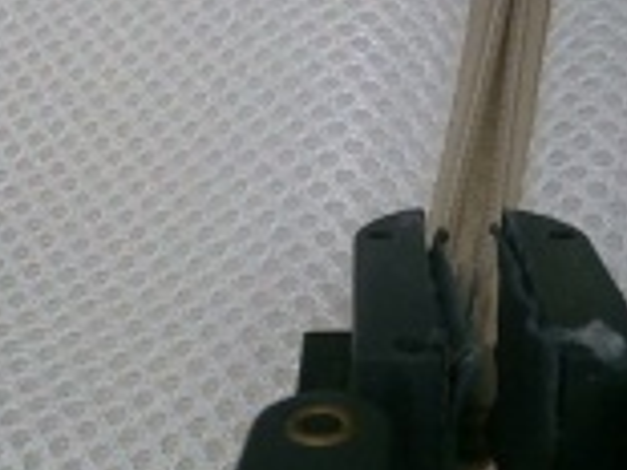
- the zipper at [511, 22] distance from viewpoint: 14.6 centimeters
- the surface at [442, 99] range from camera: 14.4 centimeters
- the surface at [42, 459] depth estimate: 13.0 centimeters
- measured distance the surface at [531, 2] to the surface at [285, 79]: 4.4 centimeters
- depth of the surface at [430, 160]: 14.0 centimeters
